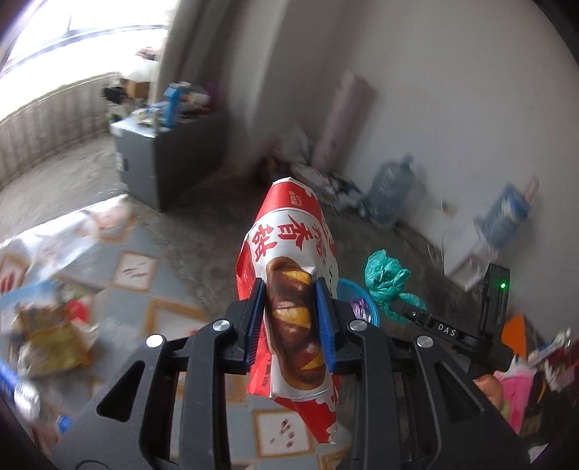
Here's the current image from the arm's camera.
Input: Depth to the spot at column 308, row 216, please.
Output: Around 5.7 inches.
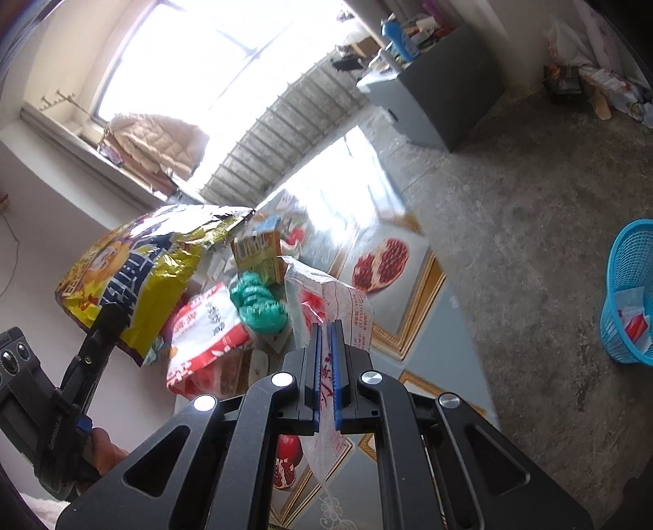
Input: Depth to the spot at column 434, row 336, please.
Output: Around 6.3 inches.
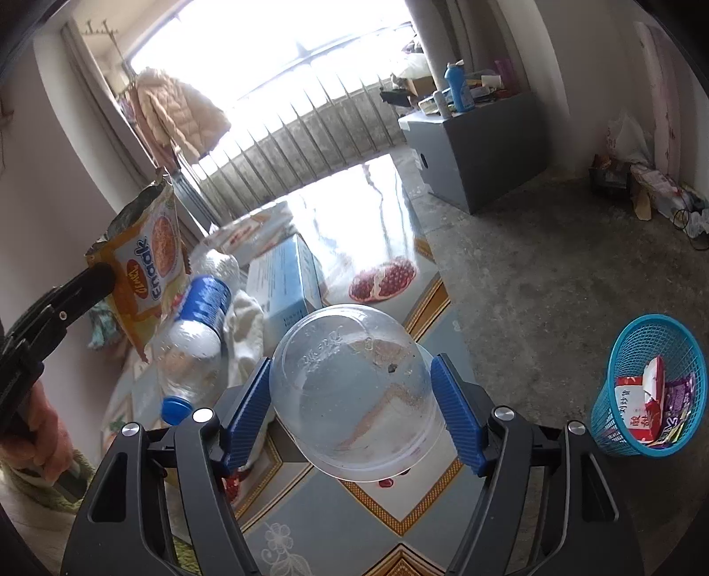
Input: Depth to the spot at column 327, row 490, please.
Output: Around 5.3 inches.
